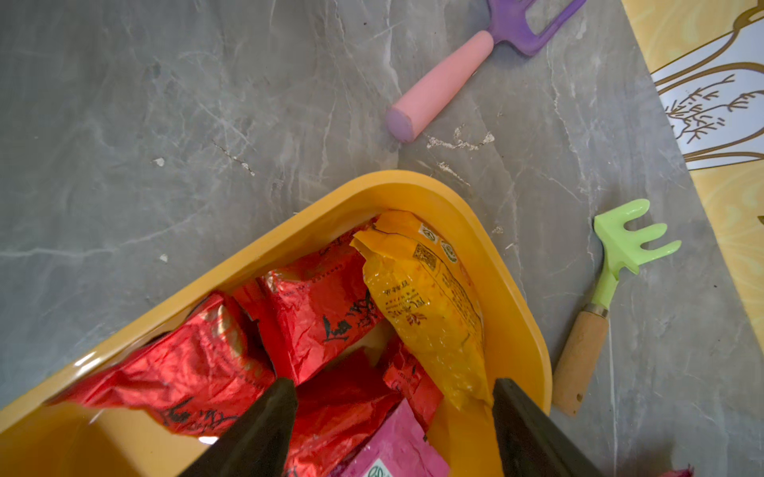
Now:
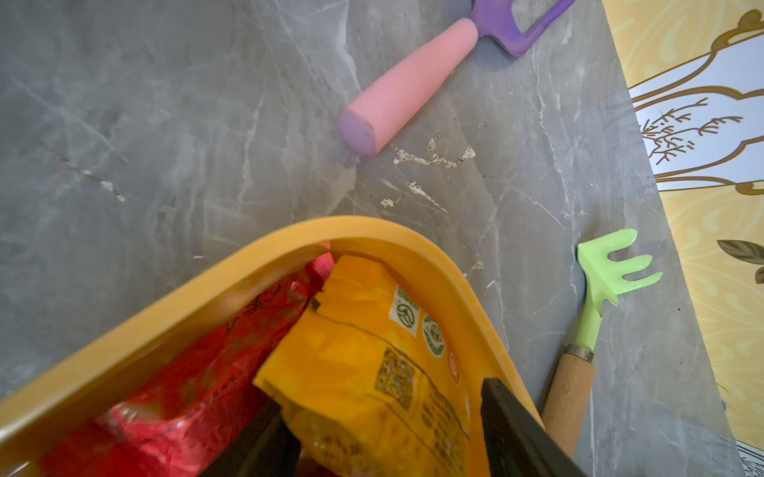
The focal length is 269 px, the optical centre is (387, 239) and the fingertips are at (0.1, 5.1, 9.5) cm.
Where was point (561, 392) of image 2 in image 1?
[575, 342]
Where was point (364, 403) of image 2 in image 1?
[408, 260]
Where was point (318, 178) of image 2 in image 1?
[372, 160]
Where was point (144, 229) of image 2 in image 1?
[265, 193]
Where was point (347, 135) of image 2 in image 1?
[391, 127]
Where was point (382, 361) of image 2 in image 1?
[416, 247]
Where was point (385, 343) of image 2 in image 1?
[417, 241]
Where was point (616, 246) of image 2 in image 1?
[631, 215]
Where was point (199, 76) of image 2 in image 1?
[295, 93]
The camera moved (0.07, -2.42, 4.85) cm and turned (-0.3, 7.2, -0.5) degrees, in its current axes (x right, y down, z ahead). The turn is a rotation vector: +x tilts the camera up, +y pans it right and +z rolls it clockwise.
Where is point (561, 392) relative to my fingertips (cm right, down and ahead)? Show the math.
In image 1: (575, 342)
Lens distortion: small
With the camera's turn undone = (575, 342) rotated by (0.3, -7.2, 0.5) degrees = (527, 334)
Shift in y = 334 − 392 = -58 px
Pixels from centre = 334 − 239 = 95 px
Depth = (focal length × move down − pixels from centre × move ahead) ÷ shift = (269 × (-2.42) − 95 × 4.85) ÷ (-58) = (-650.98 − 460.75) ÷ (-58) = -1111.73 ÷ (-58) = 19.2 cm
Right of the camera ≈ 12.4 cm
Down from the camera ≈ 10.3 cm
From the fingertips = (right, down, depth) − fingertips = (12.4, 10.3, 19.2) − (0.1, 5.1, 9.5) = (12.3, 5.2, 9.7) cm
Between the fingers? no
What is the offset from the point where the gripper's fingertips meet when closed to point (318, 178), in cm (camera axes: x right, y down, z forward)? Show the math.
In image 1: (372, 160)
Lens distortion: small, but non-square pixels can throw off triangulation
Depth ≈ 13.6 cm
Right of the camera ≈ -3.5 cm
Down from the camera ≈ -2.9 cm
From the fingertips = (right, down, depth) − fingertips = (-3.5, -2.9, 13.6) − (0.1, 5.1, 9.5) = (-3.6, -8.0, 4.1) cm
Between the fingers? no
